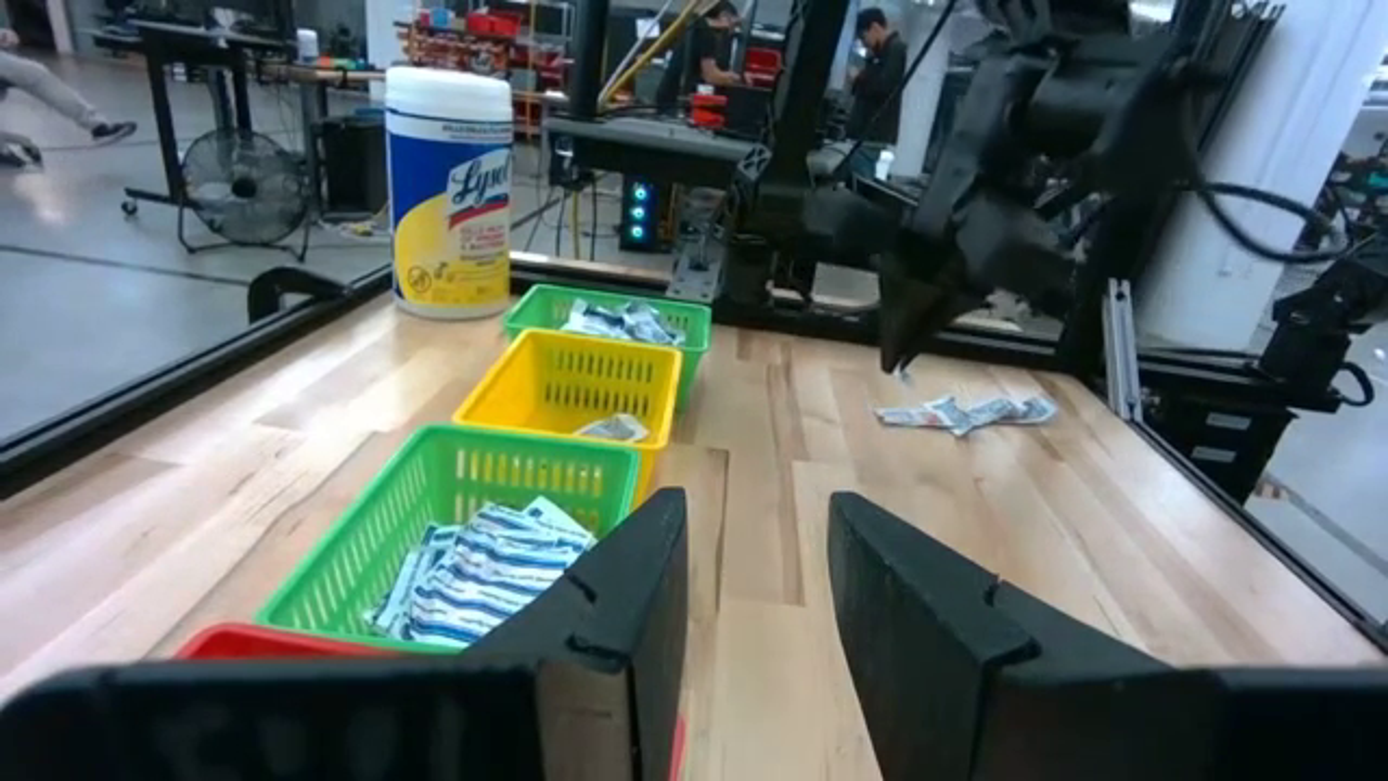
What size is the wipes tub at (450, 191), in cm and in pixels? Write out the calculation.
Real span ≈ 21.5 cm
Opposite edges: (448, 70), (448, 317)
Span in pixels = 317 − 70 = 247 px
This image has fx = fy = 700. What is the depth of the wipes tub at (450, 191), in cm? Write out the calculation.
Depth = focal length × real span / span in pixels = 700 × 21.5 / 247 = 60.9 cm
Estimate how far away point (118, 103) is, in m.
3.911
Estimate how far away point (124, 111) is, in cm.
385.0
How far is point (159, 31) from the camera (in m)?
2.799
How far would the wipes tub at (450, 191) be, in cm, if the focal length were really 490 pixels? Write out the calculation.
Depth = focal length × real span / span in pixels = 490 × 21.5 / 247 = 42.7 cm
